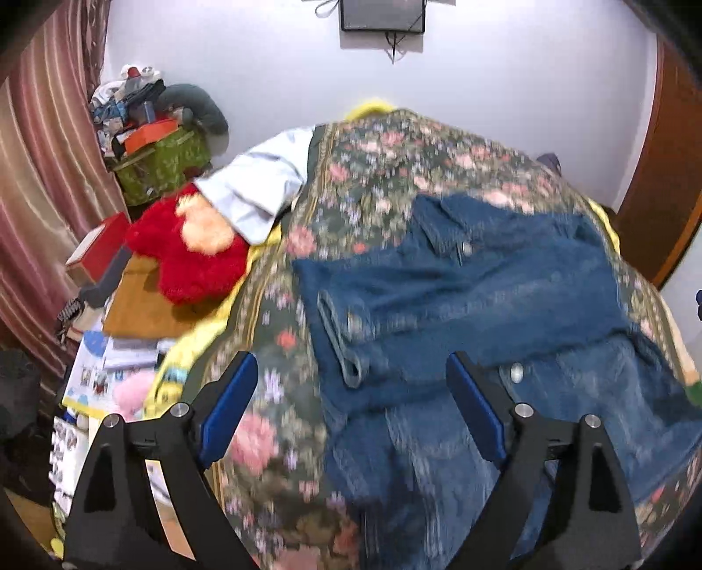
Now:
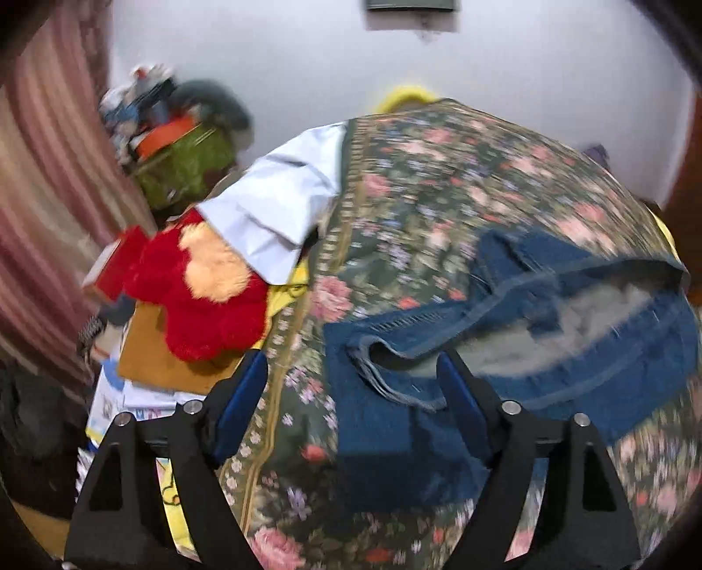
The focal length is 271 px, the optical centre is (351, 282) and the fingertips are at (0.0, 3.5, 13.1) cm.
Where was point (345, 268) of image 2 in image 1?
[311, 223]
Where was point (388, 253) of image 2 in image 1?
[346, 215]
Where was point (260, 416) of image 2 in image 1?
[242, 322]
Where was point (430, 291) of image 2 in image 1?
[377, 240]
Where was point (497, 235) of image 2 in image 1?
[430, 198]
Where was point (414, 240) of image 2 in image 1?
[366, 208]
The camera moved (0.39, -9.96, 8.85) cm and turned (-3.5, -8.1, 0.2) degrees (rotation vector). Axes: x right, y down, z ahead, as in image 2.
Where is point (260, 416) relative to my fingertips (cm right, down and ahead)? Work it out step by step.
Same point in image 1: (242, 322)
Lens distortion: too large to triangulate
Depth by eye ≈ 22.9 cm
Right of the camera ≈ -8.9 cm
Down from the camera ≈ 13.0 cm
Offset = (right, down, depth) - fingertips = (-8.9, 13.0, 22.9) - (0.0, 3.5, 13.1) = (-8.9, 9.5, 9.8) cm
Between the fingers? no
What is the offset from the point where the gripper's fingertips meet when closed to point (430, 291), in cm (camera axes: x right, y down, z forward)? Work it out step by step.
Same point in image 1: (377, 240)
Lens distortion: small
With the camera's turn undone = (377, 240) rotated by (3.5, 8.1, -0.2) degrees = (417, 221)
Parallax in y = 221 - 291 = -70 px
Pixels from centre = 221 - 282 = -61 px
Depth = (focal length × move down - pixels from centre × move ahead) / parallax = (271 × (-9.96) - (-61) × 8.85) / (-70) = (-2699.16 - (-539.85)) / (-70) = -2159.31 / (-70) = 30.8 cm
Right of the camera ≈ 9.2 cm
Down from the camera ≈ 1.0 cm
Offset = (right, down, depth) - fingertips = (9.2, 1.0, 30.8) - (0.0, 3.5, 13.1) = (9.2, -2.5, 17.7) cm
Between the fingers? no
